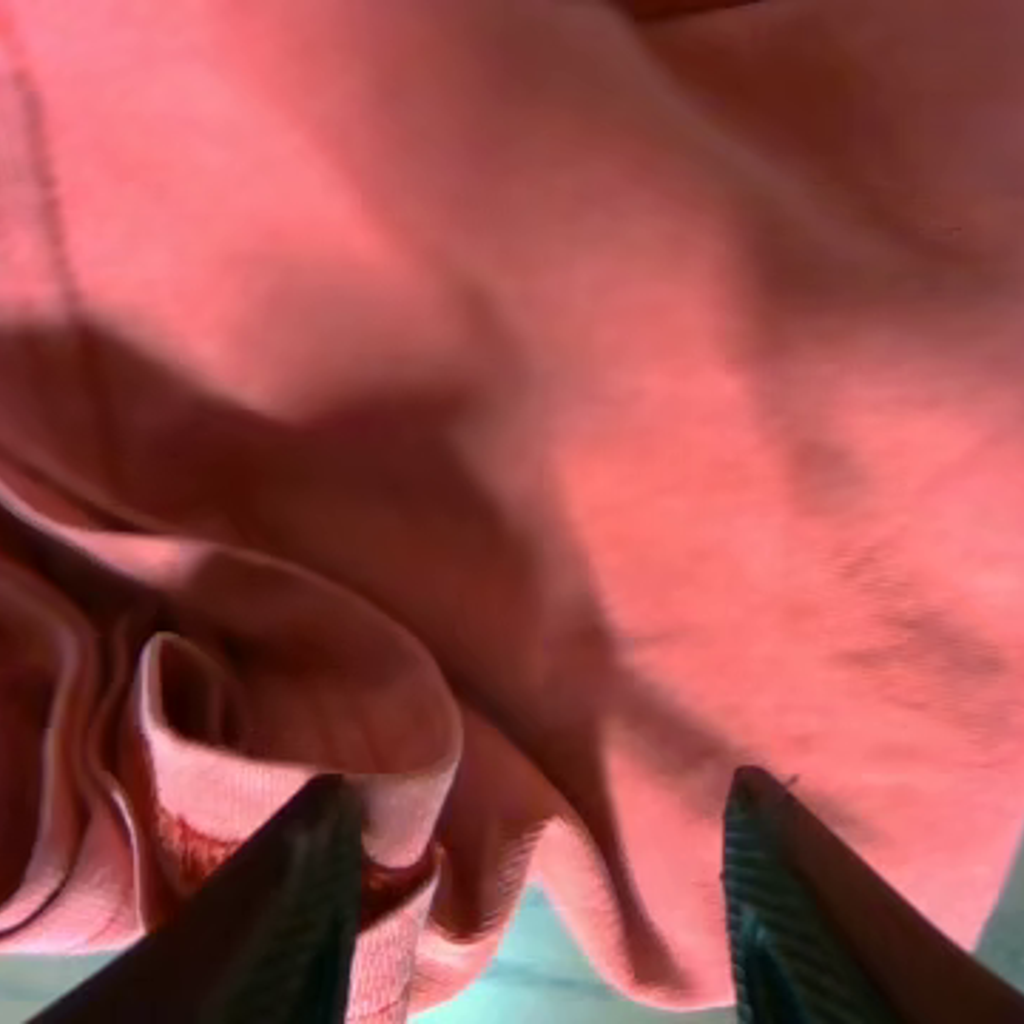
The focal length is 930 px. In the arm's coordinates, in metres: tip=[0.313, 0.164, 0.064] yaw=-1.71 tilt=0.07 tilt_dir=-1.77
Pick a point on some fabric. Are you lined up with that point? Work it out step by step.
Fabric: at (459, 399)
Where the gripper would land: (507, 551)
Gap right in the picture ~ -0.007 m
Gap up in the picture ~ 0.026 m
Picture right, in the arm's axes = (cos(yaw), sin(yaw)) = (cos(-1.71), sin(-1.71)) = (-0.139, -0.990)
Picture up, in the arm's axes = (-sin(yaw), cos(yaw)) = (0.990, -0.139)
Move = gap right * picture right + gap up * picture up = -0.007 * (-0.139, -0.990) + 0.026 * (0.990, -0.139) = (0.027, 0.003) m
Target = tip + move = (0.313, 0.164) + (0.027, 0.003) = (0.340, 0.167) m
Distance to move = sqrt(0.027**2 + 0.003**2) = 0.027 m
Lined up (within 0.02 m)? 0.027 >= 0.02, so no
